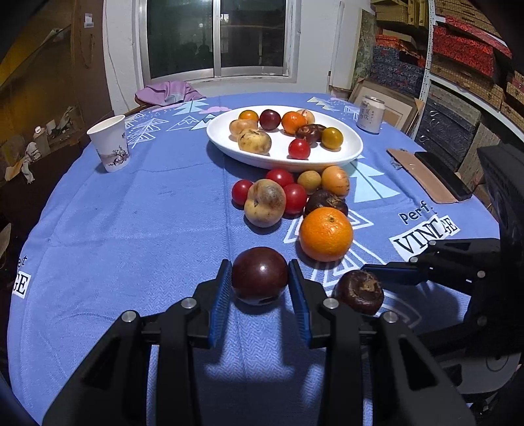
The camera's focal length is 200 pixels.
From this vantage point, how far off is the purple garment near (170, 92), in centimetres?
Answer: 90 centimetres
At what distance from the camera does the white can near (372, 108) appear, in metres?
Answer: 0.38 metres
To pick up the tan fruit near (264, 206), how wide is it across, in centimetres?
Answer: 4 centimetres
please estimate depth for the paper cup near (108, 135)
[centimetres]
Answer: 23 centimetres
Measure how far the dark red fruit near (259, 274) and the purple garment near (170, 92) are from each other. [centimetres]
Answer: 119 centimetres
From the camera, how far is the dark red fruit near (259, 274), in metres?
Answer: 0.11 metres
